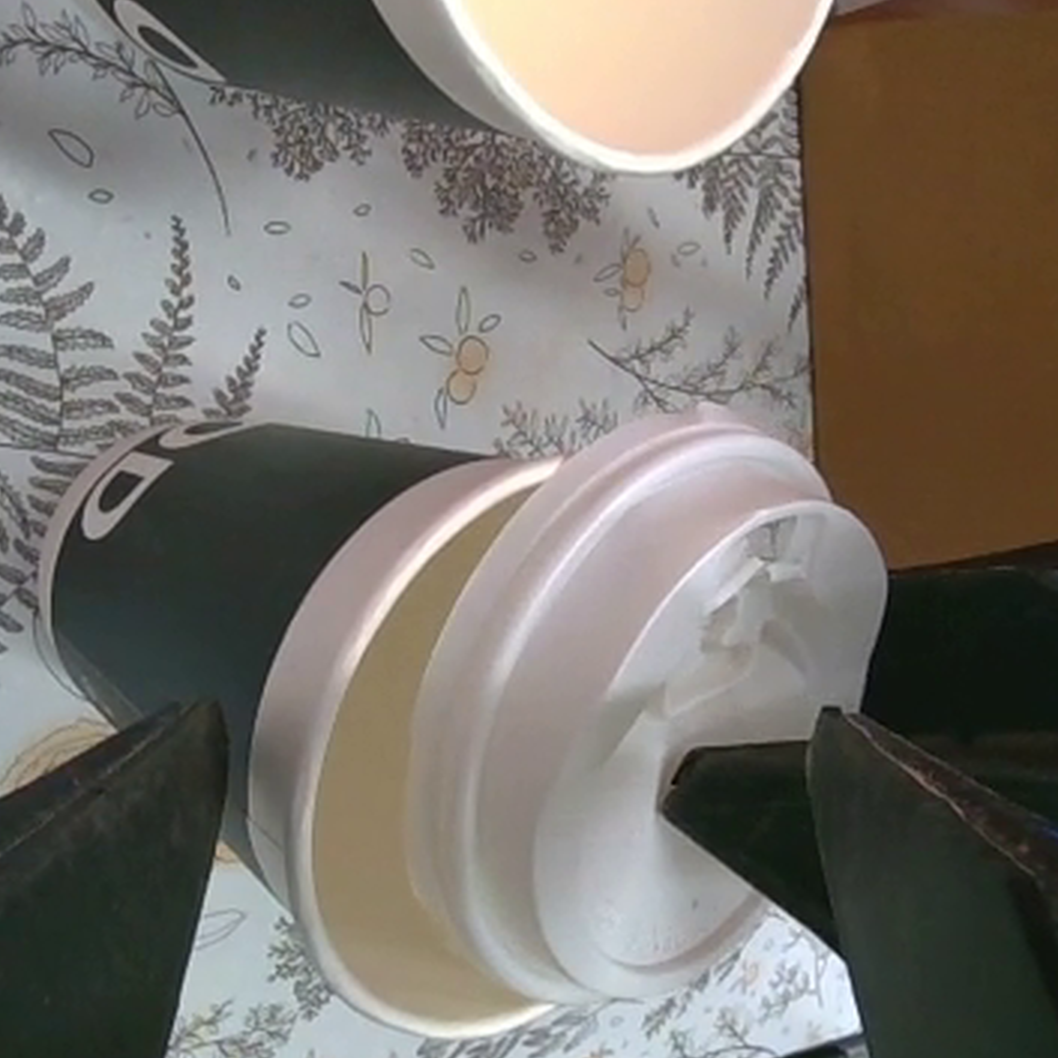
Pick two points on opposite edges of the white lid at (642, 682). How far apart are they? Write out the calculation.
Actual size ≈ 7.9 cm
Edges: (505, 980), (758, 434)
Size in pixels = √((758 − 505)² + (980 − 434)²) = 602 px
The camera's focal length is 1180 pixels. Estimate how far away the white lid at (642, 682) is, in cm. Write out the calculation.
Depth = focal length × actual size / size in pixels = 1180 × 7.9 / 602 = 15.5 cm
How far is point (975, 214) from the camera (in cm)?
33.0
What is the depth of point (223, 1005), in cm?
28.2
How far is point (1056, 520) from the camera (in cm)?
35.0
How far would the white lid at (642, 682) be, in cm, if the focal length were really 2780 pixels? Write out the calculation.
Depth = focal length × actual size / size in pixels = 2780 × 7.9 / 602 = 36.5 cm
